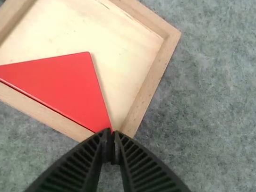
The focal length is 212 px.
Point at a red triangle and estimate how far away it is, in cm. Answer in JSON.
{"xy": [57, 88], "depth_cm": 14.0}
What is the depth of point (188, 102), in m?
0.19
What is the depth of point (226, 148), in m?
0.19
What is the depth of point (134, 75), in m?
0.17
